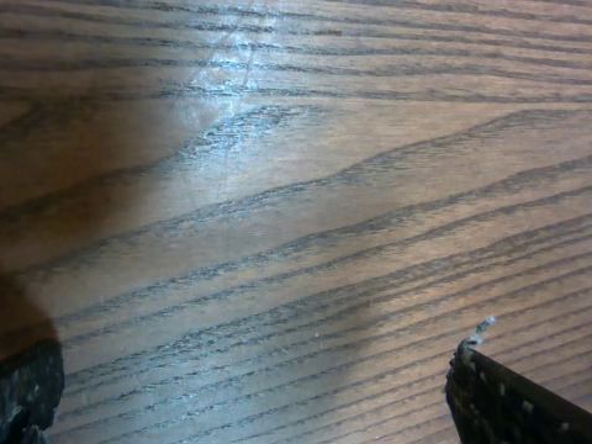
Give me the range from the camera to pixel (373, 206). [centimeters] 11.5
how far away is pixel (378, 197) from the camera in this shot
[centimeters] 11.5
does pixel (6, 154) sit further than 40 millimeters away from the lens Yes.
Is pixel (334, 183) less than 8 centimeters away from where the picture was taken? No.
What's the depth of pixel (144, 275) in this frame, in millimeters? 95
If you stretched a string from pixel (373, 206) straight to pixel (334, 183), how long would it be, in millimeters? 14
